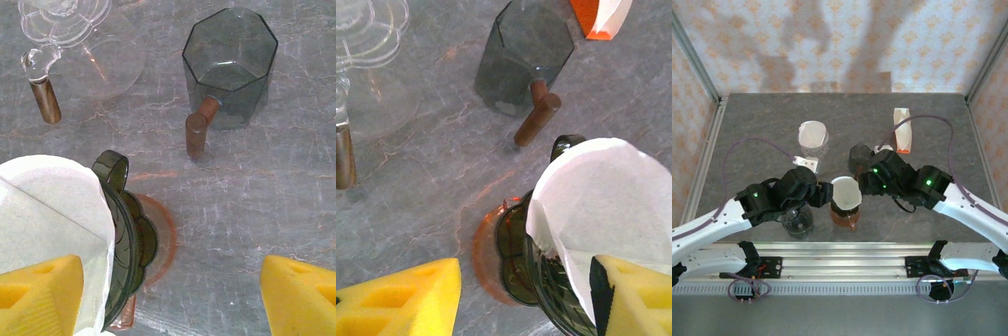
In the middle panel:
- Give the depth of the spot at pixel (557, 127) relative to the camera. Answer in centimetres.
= 35.9
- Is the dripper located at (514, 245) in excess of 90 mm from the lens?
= Yes.
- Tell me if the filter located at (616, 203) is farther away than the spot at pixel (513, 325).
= No.
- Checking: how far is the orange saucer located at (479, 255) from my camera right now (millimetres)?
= 283
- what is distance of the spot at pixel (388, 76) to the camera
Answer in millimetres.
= 316
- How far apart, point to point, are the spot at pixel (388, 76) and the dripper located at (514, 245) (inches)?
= 9.4
